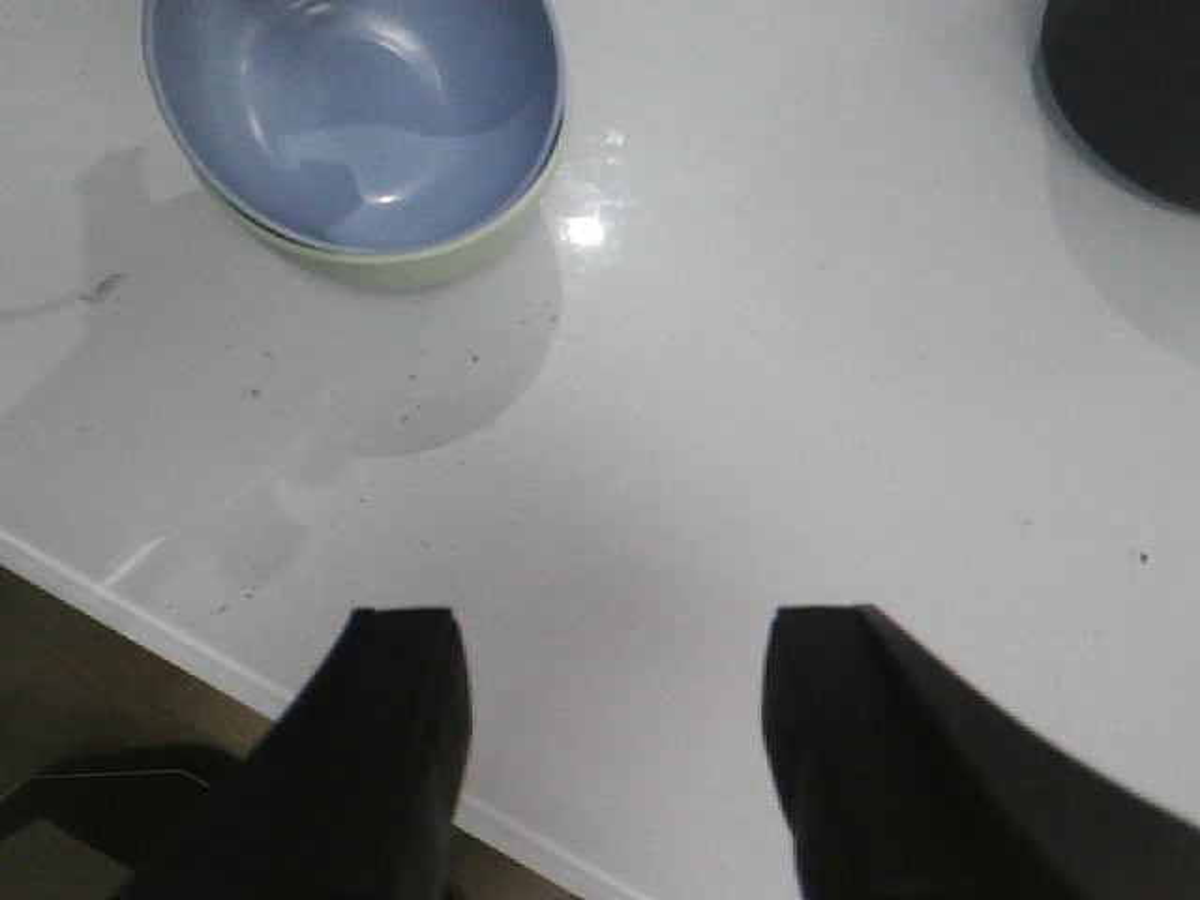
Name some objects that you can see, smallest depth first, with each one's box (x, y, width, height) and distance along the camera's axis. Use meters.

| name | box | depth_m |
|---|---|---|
| green bowl | [197, 126, 369, 165] | 0.313 |
| blue bowl | [142, 0, 422, 255] | 0.363 |
| black round object | [1041, 0, 159, 210] | 0.369 |

